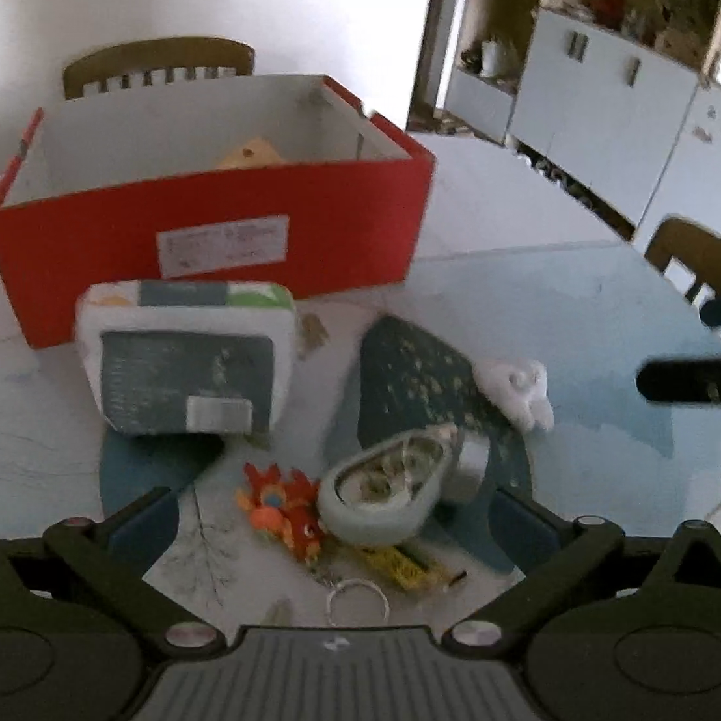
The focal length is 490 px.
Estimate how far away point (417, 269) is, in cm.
38.7
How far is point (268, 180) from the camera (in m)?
0.259
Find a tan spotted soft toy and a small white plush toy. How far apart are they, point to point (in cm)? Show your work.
Tan spotted soft toy: pixel (252, 153), depth ≈ 34.9 cm
Small white plush toy: pixel (519, 387), depth ≈ 27.8 cm
Offset in the image plane ≈ 25.0 cm
Depth offset = 34.9 - 27.8 = 7.1 cm
Straight-line distance = sqrt(offset in the image plane^2 + depth offset^2) = sqrt(25.0^2 + 7.1^2) = 26.0 cm
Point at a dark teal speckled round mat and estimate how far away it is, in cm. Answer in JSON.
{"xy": [418, 358], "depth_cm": 31.9}
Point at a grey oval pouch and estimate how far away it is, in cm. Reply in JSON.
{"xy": [386, 488], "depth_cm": 22.2}
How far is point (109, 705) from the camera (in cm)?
4.2
